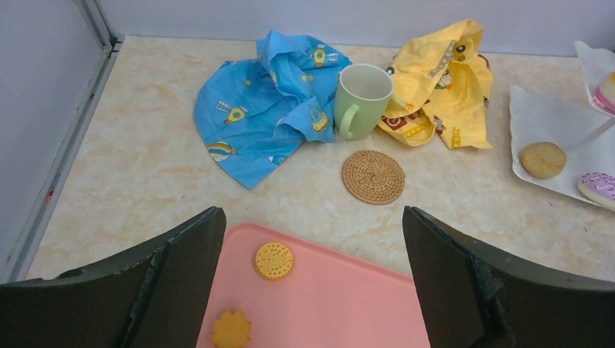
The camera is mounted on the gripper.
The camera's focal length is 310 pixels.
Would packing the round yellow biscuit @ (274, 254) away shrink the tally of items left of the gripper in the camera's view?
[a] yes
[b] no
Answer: [a]
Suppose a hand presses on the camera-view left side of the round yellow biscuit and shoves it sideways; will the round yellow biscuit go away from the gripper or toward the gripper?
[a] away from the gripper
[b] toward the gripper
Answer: [b]
